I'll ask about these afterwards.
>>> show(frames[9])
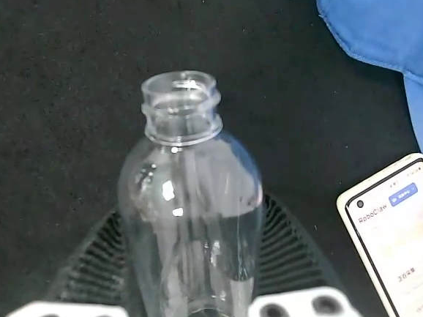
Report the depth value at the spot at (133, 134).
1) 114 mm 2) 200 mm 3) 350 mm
2) 200 mm
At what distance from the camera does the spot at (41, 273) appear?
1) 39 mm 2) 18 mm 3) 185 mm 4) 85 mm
3) 185 mm
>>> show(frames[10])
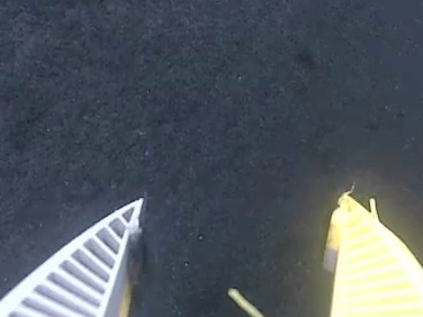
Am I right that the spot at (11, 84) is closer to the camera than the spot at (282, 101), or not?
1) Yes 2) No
1) Yes
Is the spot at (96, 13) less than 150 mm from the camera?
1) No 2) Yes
1) No
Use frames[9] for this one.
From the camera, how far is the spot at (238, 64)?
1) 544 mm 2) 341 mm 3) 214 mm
3) 214 mm
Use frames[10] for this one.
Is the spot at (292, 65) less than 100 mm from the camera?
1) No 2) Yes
1) No
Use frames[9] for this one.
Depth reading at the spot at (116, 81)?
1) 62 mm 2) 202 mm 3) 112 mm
2) 202 mm
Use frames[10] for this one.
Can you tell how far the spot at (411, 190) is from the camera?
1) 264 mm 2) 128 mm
1) 264 mm
